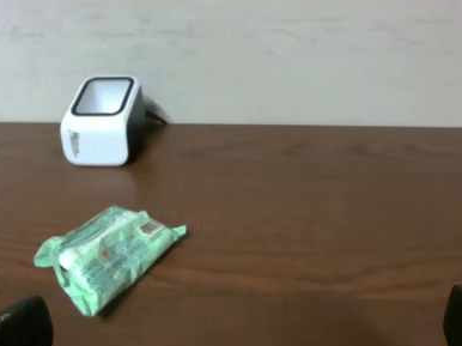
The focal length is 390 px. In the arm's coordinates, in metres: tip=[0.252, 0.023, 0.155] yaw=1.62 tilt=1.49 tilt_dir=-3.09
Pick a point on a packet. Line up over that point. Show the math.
Packet: pixel (101, 258)
Going straight down, the gripper lands: below the image
Gap right in the image ≈ -0.116 m
Gap up in the image ≈ 0.171 m
Image right, in the arm's axes = (cos(yaw), sin(yaw)) = (cos(1.62), sin(1.62)) = (-0.049, 0.999)
Image up, in the arm's axes = (-sin(yaw), cos(yaw)) = (-0.999, -0.049)
Move = gap right × image right + gap up × image up = -0.116 × (-0.049, 0.999) + 0.171 × (-0.999, -0.049) = (-0.165, -0.124) m
New position = tip + move = (0.252, 0.023) + (-0.165, -0.124) = (0.087, -0.101) m
Length of the move = √((-0.165)² + (-0.124)²) = 0.206 m
Lined up before moving (within 0.02 m)? 0.206 ≥ 0.02, so no
